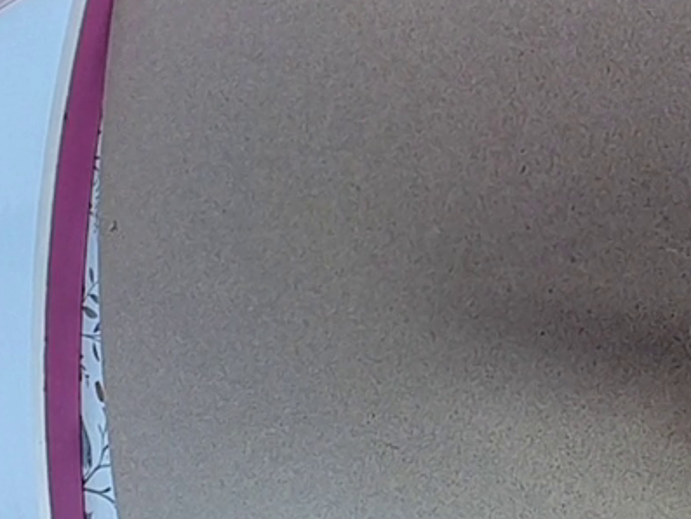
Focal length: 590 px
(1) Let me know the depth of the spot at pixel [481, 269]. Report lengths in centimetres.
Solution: about 14.4 cm
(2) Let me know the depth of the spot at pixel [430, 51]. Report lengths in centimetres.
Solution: about 15.3 cm
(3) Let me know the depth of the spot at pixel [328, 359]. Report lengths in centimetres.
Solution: about 17.0 cm
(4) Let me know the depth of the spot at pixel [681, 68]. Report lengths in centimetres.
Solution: about 11.6 cm
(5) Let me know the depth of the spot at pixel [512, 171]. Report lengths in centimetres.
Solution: about 14.0 cm
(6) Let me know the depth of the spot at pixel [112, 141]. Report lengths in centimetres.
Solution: about 23.7 cm
